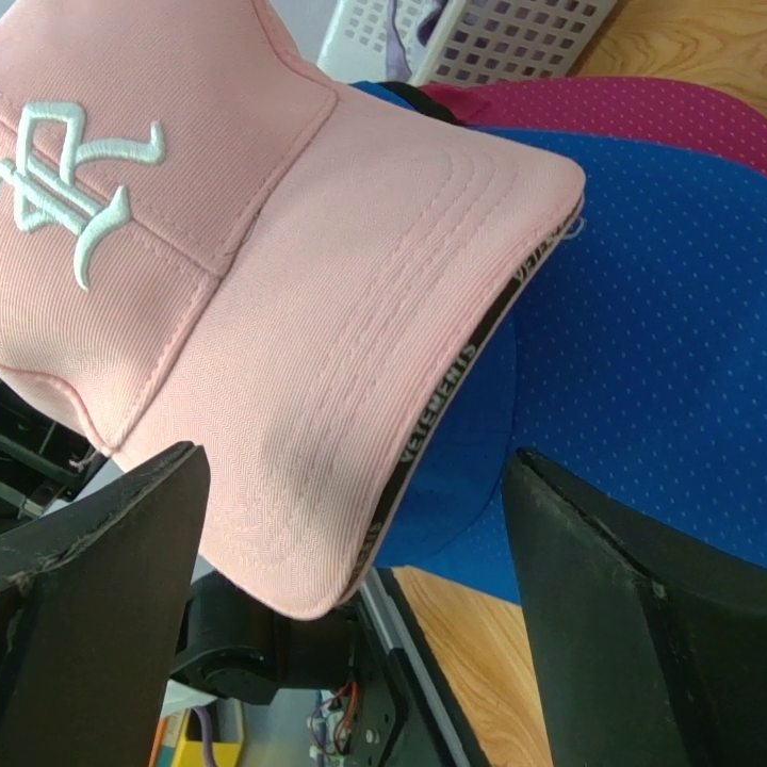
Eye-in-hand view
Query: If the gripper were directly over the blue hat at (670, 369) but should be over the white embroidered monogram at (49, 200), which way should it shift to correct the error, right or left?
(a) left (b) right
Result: (a)
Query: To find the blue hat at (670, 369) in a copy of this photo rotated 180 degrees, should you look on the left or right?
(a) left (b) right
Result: (a)
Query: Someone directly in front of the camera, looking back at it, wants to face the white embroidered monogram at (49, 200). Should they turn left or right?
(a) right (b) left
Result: (a)
